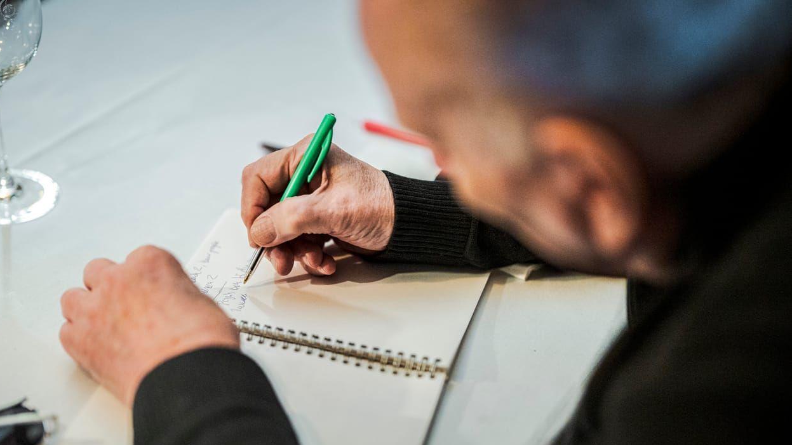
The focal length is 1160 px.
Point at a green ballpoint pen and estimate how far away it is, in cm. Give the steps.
Location: (302, 174)
Endpoints: (243, 283), (335, 115)
Size in the image = sqrt((335 - 243)^2 + (283 - 115)^2) = 192 px
Actual size ≈ 12.5 cm
Depth = focal length * actual size / size in the image = 1160 * 12.5 / 192 = 75.5 cm
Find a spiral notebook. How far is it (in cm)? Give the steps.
Location: (328, 366)
Endpoints: (80, 412), (454, 355)
Size in the image = sqrt((454 - 80)^2 + (412 - 355)^2) = 378 px
Actual size ≈ 22.1 cm
Depth = focal length * actual size / size in the image = 1160 * 22.1 / 378 = 67.8 cm
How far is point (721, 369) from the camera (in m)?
0.510
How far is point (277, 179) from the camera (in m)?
0.771
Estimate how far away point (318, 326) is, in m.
0.701
